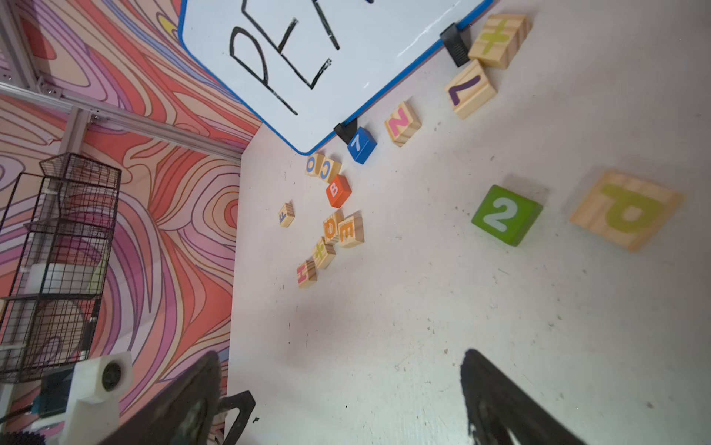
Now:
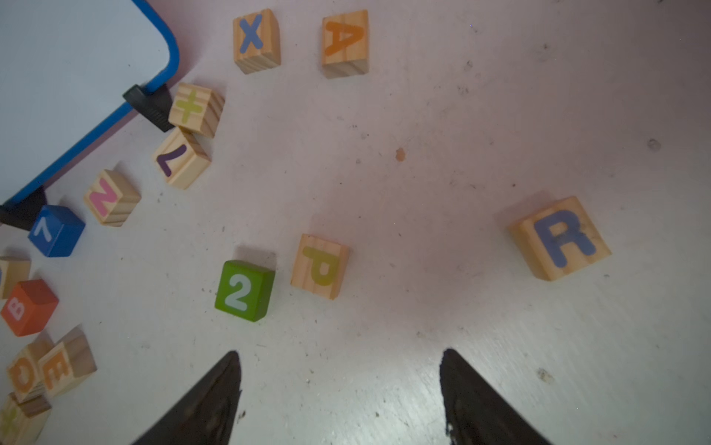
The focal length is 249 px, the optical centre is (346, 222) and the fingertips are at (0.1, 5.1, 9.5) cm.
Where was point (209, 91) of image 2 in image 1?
[522, 17]
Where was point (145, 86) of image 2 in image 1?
[460, 23]
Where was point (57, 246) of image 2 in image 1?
[361, 155]
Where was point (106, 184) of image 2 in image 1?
[402, 112]
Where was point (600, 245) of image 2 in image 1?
out of view
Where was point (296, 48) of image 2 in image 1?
out of view
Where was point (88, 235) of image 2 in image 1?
[377, 151]
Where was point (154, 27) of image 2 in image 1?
out of view
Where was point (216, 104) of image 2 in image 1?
[523, 31]
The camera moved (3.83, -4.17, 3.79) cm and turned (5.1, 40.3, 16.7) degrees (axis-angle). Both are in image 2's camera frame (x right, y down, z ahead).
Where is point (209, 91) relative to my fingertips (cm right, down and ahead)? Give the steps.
Same point in image 1: (522, 17)
Lens distortion: small
Without the rotation = (522, 17) rotated by (-5.1, -40.3, -16.7) degrees = (273, 62)
Shift in x = 273 - 209 = 64 px
Pixels from centre = 273 - 346 = -73 px
Depth = (focal length * move right - pixels from centre * move ahead) / shift = (249 * 3.83 - (-73) * 3.79) / 64 = (953.67 - (-276.67)) / 64 = 1230.34 / 64 = 19.2 cm
Right of the camera: about -10.6 cm
Down from the camera: about -9.4 cm
From the fingertips = (right, down, depth) - fingertips = (-10.6, -9.4, 19.2) - (0.1, 5.1, 9.5) = (-10.7, -14.5, 9.7) cm
Between the fingers? no
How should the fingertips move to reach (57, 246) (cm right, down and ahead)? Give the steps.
Same point in image 1: (361, 155)
Lens distortion: small
Without the rotation = (361, 155) rotated by (-5.1, -40.3, -16.7) degrees = (140, 193)
Shift in x = 140 - 57 = 83 px
Pixels from centre = 140 - 346 = -206 px
Depth = (focal length * move right - pixels from centre * move ahead) / shift = (249 * 3.83 - (-206) * 3.79) / 83 = (953.67 - (-780.74)) / 83 = 1734.41 / 83 = 20.9 cm
Right of the camera: about -24.4 cm
Down from the camera: about 1.9 cm
From the fingertips = (right, down, depth) - fingertips = (-24.4, 1.9, 20.9) - (0.1, 5.1, 9.5) = (-24.5, -3.2, 11.4) cm
Between the fingers? no
